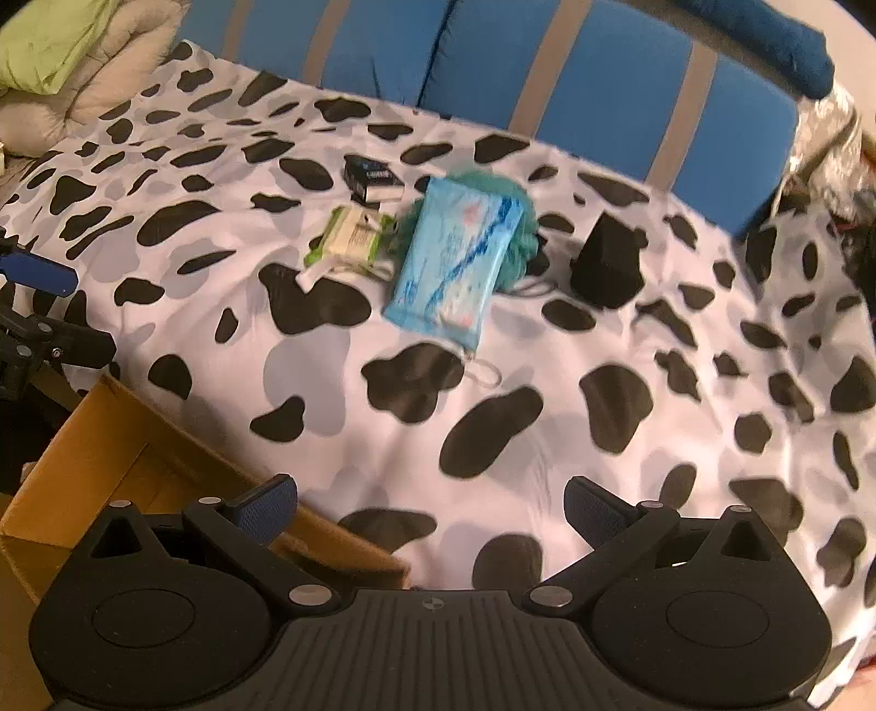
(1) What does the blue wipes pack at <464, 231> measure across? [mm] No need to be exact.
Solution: 71
